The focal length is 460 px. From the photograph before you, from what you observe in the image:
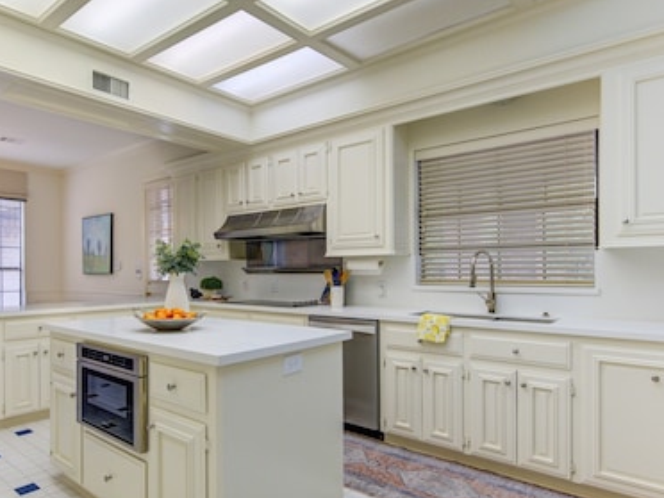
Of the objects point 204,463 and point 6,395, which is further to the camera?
point 6,395

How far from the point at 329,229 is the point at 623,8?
2.26 metres

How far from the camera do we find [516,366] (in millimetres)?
2880

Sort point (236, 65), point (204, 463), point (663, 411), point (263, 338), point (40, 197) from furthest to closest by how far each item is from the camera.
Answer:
point (40, 197), point (236, 65), point (663, 411), point (263, 338), point (204, 463)

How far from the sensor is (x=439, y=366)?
3.11 meters

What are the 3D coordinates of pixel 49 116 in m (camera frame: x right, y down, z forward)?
(-2.89, -1.36, 4.30)

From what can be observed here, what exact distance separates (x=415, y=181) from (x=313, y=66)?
4.10 ft

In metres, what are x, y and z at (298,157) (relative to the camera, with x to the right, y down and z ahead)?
(-0.34, -0.83, 4.26)

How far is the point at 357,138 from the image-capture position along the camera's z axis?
3.92 metres

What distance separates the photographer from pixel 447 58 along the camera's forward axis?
353 centimetres

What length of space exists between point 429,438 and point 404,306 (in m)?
1.11

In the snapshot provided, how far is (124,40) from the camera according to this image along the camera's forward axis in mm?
3116

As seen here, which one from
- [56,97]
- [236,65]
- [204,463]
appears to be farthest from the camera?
[236,65]

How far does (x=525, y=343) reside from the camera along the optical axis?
9.37ft

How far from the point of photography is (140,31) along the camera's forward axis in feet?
9.91

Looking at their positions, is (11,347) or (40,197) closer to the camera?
(11,347)

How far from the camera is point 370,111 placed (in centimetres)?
384

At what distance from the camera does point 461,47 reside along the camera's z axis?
3.47 meters

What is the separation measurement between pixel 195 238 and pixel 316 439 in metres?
3.37

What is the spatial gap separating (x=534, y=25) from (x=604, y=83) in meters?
0.58

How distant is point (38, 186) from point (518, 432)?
7052 mm

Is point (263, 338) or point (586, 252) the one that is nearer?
point (263, 338)

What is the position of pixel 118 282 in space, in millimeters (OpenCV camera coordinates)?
(-2966, 468, 5915)
